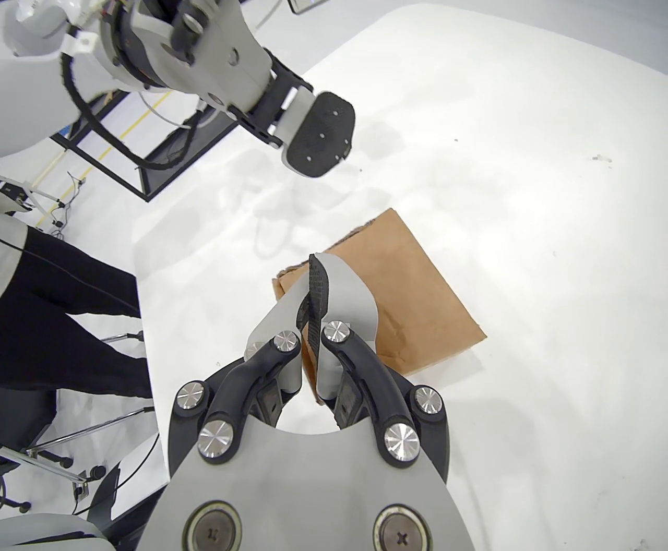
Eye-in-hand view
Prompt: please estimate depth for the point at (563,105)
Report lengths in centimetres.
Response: The point at (563,105) sits about 21.1 centimetres away.

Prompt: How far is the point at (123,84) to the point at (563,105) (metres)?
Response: ~0.374 metres

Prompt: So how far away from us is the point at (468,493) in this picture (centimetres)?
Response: It's 14.0 centimetres away.

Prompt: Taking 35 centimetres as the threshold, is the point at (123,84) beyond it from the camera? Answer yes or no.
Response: No

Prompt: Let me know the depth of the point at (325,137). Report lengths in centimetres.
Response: The point at (325,137) sits about 16.6 centimetres away.

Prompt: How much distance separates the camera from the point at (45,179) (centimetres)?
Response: Maybe 201.0 centimetres.

